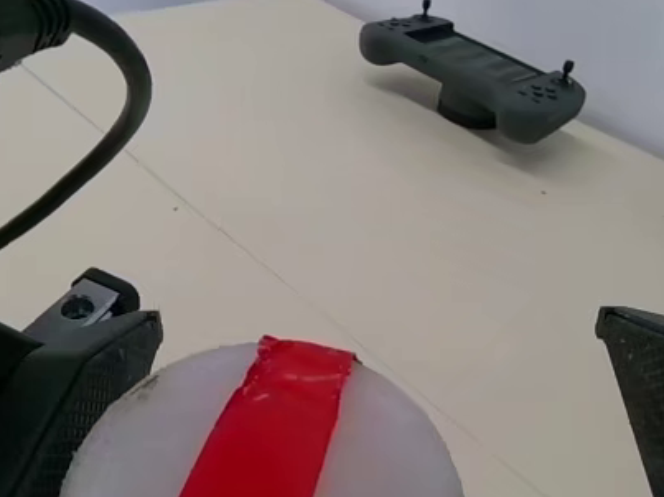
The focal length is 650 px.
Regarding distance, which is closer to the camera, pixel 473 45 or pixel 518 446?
pixel 518 446

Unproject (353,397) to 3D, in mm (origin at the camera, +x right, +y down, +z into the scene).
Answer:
(2, 17, 72)

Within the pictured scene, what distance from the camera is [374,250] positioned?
1.381 ft

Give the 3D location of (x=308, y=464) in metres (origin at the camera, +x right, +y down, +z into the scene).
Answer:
(-0.002, 0.022, 0.064)

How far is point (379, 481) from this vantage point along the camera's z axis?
6.3cm

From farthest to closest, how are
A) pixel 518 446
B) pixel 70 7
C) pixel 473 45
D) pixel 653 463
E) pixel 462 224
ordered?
pixel 473 45
pixel 462 224
pixel 518 446
pixel 70 7
pixel 653 463

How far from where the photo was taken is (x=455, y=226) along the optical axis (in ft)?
1.51

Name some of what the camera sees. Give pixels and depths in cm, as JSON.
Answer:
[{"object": "red tape strip", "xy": [259, 491], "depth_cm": 6.2}]

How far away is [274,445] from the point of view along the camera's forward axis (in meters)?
0.07

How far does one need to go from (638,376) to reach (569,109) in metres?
0.48

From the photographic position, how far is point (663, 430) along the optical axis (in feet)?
0.27

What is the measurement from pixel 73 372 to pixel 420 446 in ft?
0.13

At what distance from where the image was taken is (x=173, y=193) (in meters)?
0.45

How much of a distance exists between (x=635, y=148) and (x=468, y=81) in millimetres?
178

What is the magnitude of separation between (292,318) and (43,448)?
297 mm

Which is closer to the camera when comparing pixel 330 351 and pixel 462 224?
pixel 330 351

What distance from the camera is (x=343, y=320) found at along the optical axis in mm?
363

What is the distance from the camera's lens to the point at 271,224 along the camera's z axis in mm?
430
